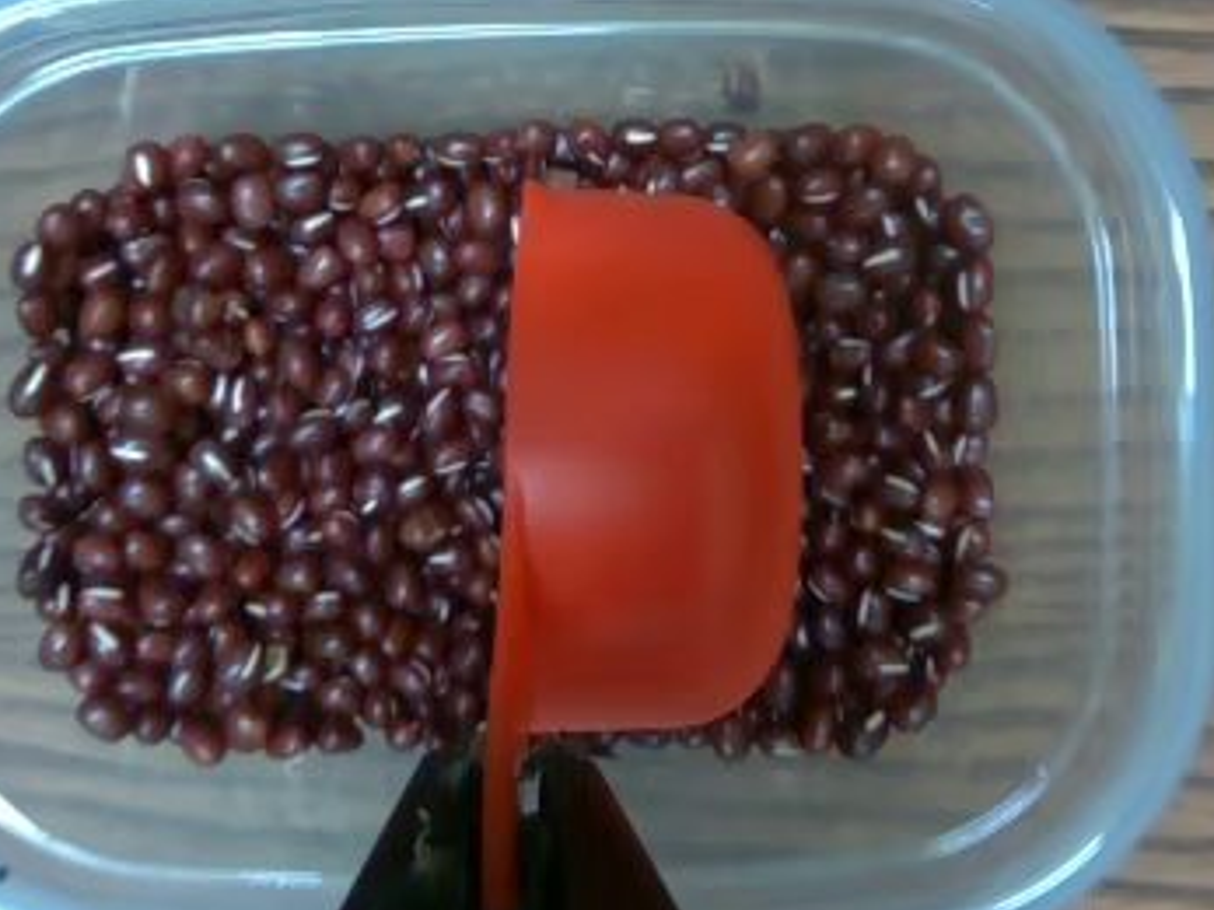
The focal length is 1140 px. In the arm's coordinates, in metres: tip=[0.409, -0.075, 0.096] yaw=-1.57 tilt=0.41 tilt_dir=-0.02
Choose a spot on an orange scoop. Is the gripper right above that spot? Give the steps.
Orange scoop: at (652, 526)
Going straight down, the gripper lands at: (533, 585)
Offset right in the picture ≈ 0.010 m
Offset up in the picture ≈ 0.023 m
Picture right, in the arm's axes = (cos(yaw), sin(yaw)) = (cos(-1.57), sin(-1.57)) = (0.001, -1.000)
Picture up, in the arm's axes = (-sin(yaw), cos(yaw)) = (1.000, 0.001)
Move = offset right × picture right + offset up × picture up = 0.010 × (0.001, -1.000) + 0.023 × (1.000, 0.001) = (0.023, -0.010) m
Goal = tip + move = (0.409, -0.075) + (0.023, -0.010) = (0.432, -0.085) m
Distance to move = √(0.023² + (-0.010)²) = 0.025 m
Lined up (within 0.02 m)? 0.025 ≥ 0.02, so no
